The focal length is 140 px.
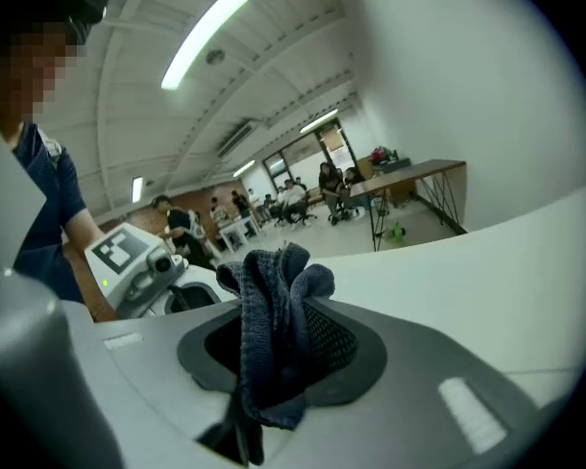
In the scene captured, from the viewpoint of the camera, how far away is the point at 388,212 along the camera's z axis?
2.026 m

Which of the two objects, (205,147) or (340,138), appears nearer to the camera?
(205,147)

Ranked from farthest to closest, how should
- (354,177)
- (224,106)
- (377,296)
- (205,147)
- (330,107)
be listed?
(330,107)
(205,147)
(354,177)
(224,106)
(377,296)

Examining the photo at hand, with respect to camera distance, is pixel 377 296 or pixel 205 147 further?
pixel 205 147

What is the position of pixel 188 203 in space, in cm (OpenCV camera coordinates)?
(-310.6, -90.9, 370.2)

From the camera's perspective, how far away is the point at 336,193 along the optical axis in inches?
98.36

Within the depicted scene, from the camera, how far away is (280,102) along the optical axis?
2.421 metres

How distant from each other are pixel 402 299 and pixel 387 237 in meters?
1.600

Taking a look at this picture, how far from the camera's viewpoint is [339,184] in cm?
253.8

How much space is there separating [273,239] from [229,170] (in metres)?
2.668

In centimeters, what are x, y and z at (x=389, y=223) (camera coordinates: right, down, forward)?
(130.8, -13.8, 177.8)

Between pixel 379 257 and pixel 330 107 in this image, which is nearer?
pixel 379 257

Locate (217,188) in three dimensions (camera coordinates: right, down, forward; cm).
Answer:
(-228.2, -137.3, 396.7)

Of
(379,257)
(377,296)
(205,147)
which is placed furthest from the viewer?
(205,147)

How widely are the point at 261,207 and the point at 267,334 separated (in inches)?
168.64

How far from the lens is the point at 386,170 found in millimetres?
1950

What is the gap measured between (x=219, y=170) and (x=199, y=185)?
767 mm

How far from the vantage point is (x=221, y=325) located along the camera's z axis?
0.208 ft

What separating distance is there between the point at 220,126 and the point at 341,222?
10.166 ft

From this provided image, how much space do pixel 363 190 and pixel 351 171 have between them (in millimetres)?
1526

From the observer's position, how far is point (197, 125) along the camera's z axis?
6.316 ft

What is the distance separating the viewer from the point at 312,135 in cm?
371.4

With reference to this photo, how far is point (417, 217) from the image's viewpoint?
154.8cm
